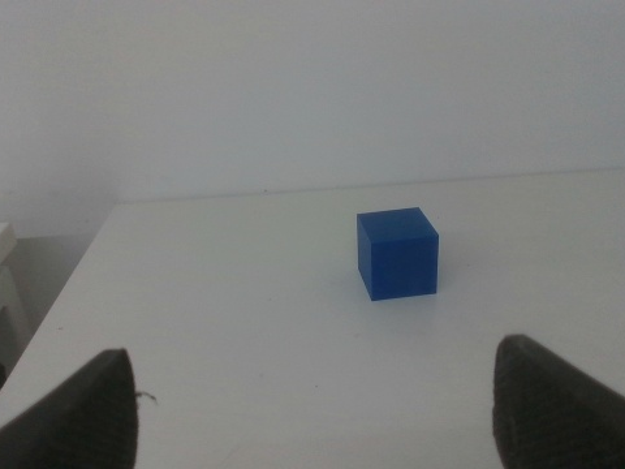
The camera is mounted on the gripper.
<question>At what distance from the camera does the spot at pixel (218, 357) appear?</question>
<answer>15.8 inches</answer>
<question>Checking: how far is the spot at pixel (280, 226) from my camera right now?</question>
<answer>22.8 inches</answer>
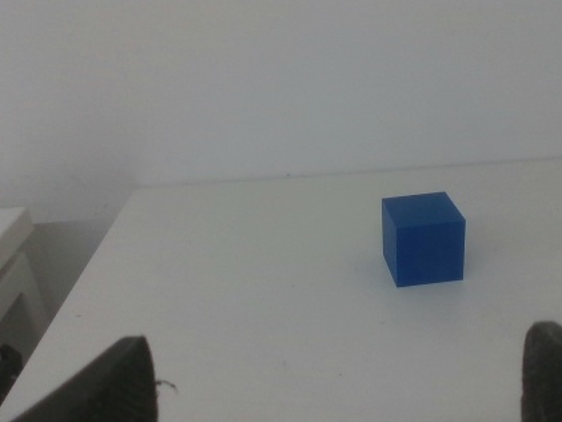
<question>At what distance from the camera does the spot at pixel (319, 172) appear?</question>
<answer>25.8 inches</answer>
<question>Checking: how far is the spot at pixel (326, 345) from my camera right now?</question>
<answer>15.5 inches</answer>
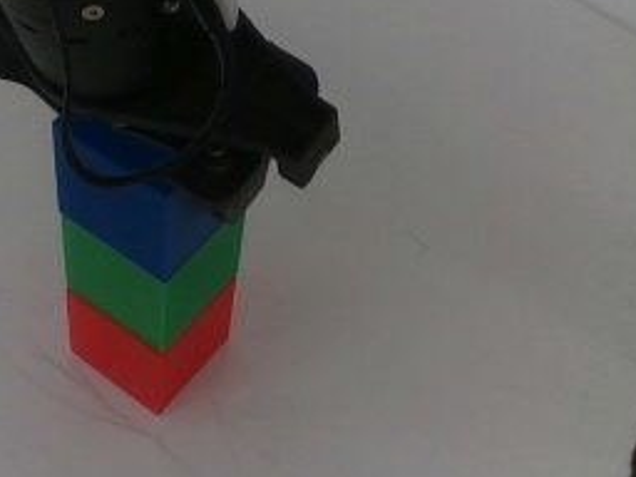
<question>At what distance from the camera does the spot at pixel (222, 304) appear?</question>
<answer>17.9 inches</answer>
<question>Checking: how far is the spot at pixel (570, 311) from my camera right now?</question>
<answer>21.2 inches</answer>
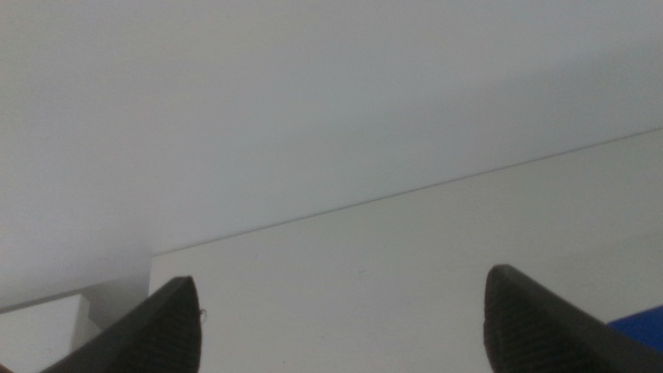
<question>At what distance from the camera does the spot at pixel (548, 49) appear?</question>
<answer>22.6 inches</answer>
<question>Checking: how far is the spot at pixel (224, 222) from my camera right now?</question>
<answer>26.9 inches</answer>
